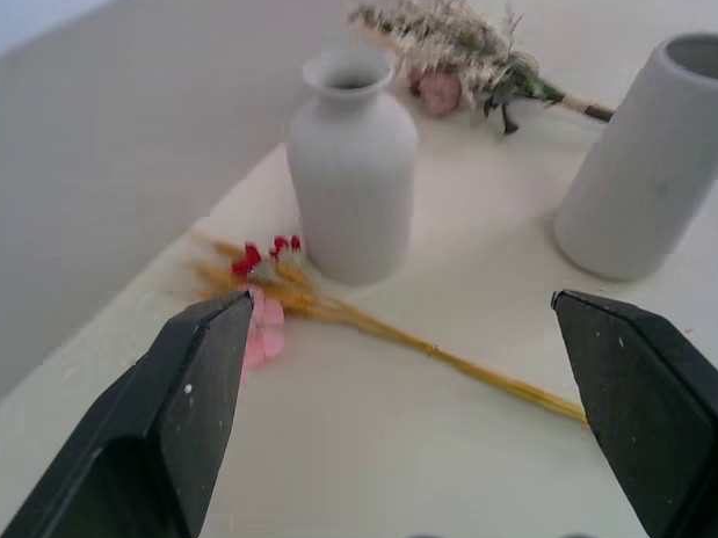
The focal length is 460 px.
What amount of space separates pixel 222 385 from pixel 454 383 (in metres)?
0.212

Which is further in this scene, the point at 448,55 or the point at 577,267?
the point at 448,55

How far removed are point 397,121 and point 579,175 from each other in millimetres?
133

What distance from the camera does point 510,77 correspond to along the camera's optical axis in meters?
0.387

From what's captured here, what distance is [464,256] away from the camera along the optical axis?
329 mm

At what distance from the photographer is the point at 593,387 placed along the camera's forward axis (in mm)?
88

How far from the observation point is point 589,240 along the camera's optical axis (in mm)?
293

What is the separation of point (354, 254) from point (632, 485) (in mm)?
223

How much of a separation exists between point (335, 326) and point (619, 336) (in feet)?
0.760

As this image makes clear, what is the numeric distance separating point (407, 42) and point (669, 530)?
422 millimetres

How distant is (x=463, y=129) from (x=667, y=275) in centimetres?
20.6

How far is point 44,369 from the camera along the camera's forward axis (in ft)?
0.972

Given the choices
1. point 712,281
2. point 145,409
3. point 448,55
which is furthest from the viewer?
point 448,55

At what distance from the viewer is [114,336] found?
0.307 meters

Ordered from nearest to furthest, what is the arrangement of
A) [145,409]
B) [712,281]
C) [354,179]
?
[145,409] < [354,179] < [712,281]

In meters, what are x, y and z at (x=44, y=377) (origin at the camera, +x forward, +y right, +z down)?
(0.292, -0.205, 0.071)

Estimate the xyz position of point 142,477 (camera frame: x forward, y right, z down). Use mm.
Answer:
(60, -29, 28)

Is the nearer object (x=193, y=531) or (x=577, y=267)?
(x=193, y=531)

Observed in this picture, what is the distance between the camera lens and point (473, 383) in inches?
10.64

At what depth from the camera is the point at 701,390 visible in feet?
0.202

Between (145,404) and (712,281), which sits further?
(712,281)

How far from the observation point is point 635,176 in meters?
0.252

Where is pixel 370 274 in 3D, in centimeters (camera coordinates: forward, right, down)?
(30.8, 0.8, 0.4)
